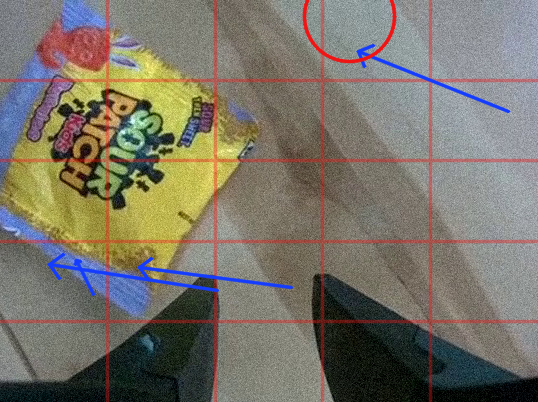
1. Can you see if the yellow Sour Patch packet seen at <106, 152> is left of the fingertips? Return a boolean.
True
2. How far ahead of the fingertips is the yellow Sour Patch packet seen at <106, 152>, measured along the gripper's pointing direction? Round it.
Approximately 4 centimeters
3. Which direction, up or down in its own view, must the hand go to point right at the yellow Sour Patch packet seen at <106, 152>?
Up
